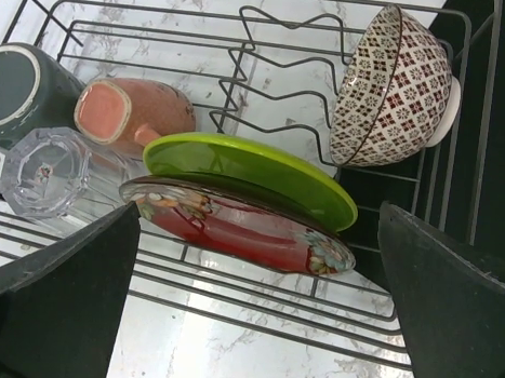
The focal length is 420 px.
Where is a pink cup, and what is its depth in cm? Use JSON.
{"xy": [119, 110], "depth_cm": 29.4}
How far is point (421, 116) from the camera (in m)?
0.257
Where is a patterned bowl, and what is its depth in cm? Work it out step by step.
Location: (395, 91)
Endpoints: (366, 165), (429, 31)
Span in pixels = √((429 - 366)² + (165 - 31)²) = 148 px
Physical span ≈ 9.3 cm
Distance = focal length × physical span / span in pixels = 420 × 9.3 / 148 = 26.4 cm
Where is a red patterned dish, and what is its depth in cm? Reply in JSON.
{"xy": [233, 226], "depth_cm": 30.2}
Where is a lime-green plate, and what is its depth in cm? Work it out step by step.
Location: (254, 175)
Endpoints: (154, 142), (356, 206)
Span in pixels = √((356 - 154)² + (206 - 142)²) = 212 px
Physical span ≈ 12.7 cm
Distance = focal length × physical span / span in pixels = 420 × 12.7 / 212 = 25.2 cm
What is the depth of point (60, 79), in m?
0.326
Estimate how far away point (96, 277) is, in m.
0.111
